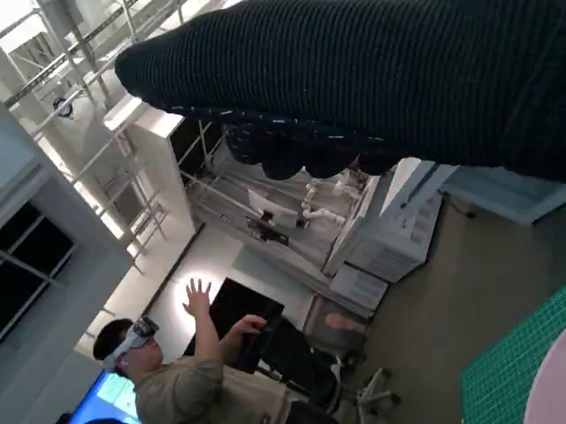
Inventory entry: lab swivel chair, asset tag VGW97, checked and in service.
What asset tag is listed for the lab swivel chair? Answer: VGW97
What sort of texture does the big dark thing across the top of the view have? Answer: It has a ribbed texture with fine parallel ridges.
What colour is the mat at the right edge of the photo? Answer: The mat is green.
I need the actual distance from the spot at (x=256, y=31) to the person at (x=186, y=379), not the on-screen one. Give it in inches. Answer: 46.8 in
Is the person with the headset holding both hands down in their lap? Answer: No, one of their hands is raised with the fingers spread.
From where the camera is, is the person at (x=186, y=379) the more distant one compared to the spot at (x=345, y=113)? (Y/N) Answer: Y
